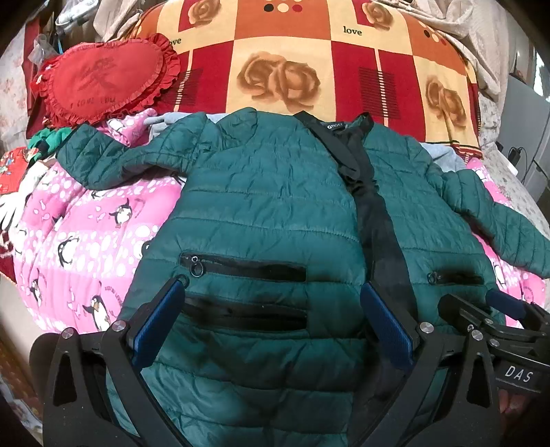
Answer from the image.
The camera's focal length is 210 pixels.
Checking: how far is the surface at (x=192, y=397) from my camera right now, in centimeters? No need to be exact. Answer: ~11 cm
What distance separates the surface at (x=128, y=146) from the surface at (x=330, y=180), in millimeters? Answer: ~461 mm
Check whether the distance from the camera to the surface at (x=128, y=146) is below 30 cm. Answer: no
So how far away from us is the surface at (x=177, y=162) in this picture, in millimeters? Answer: ~267 mm
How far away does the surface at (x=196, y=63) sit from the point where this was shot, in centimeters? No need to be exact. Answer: ~44 cm
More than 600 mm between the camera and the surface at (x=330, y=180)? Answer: no
